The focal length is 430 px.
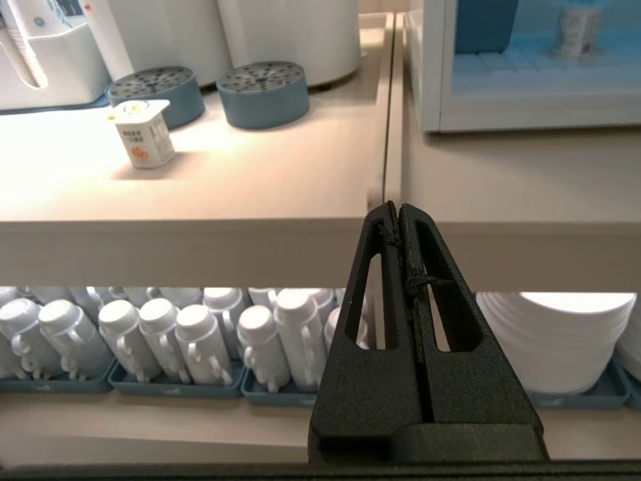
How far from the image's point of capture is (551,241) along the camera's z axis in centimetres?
37.9

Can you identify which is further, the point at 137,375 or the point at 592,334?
the point at 137,375

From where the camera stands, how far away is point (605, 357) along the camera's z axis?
0.67 metres

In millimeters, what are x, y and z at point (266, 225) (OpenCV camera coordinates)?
(-50, -14, 422)

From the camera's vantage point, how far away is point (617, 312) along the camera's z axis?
0.59 m

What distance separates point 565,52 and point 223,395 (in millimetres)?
774

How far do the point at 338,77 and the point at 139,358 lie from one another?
0.61 metres

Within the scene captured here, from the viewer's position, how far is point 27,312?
33.30 inches

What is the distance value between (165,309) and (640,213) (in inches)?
28.43

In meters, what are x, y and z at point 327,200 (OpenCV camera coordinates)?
(0.008, -0.039, 0.427)

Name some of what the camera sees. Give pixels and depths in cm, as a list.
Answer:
- cup [140, 133]: 49.8 cm

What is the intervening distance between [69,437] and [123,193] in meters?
0.59

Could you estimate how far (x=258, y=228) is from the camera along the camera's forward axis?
1.400 ft

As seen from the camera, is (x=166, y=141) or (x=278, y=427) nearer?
(x=166, y=141)

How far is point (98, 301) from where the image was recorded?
0.86 metres

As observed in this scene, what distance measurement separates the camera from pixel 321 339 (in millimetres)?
723

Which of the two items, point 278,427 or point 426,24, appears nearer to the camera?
point 426,24

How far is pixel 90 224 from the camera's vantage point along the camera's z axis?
45.5 cm
